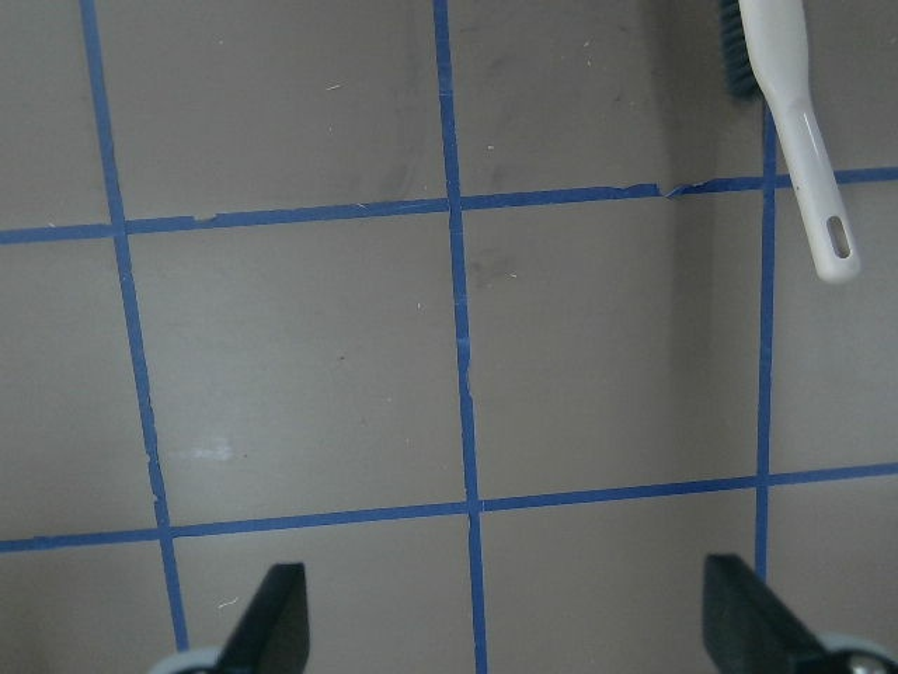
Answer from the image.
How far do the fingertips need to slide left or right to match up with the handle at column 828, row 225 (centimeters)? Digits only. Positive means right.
+22.5
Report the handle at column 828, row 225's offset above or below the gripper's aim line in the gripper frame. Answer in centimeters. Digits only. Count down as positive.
-10.3
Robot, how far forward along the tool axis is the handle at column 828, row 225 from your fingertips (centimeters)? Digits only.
26.8
